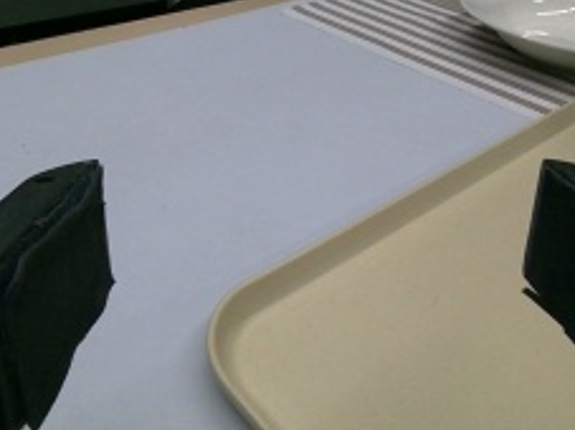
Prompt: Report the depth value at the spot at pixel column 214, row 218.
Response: 27.7 cm

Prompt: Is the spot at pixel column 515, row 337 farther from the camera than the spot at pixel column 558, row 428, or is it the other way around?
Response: The spot at pixel column 515, row 337

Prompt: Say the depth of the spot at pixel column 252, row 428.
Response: 18.8 cm

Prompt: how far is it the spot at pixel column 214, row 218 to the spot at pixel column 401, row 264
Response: 9.5 cm

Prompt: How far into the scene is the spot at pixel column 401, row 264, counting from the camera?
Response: 25.1 cm

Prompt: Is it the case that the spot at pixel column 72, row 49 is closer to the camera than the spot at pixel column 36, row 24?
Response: Yes

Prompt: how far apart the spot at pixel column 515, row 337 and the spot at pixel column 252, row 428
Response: 11.0 cm

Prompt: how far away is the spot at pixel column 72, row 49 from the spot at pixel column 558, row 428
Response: 43.1 cm

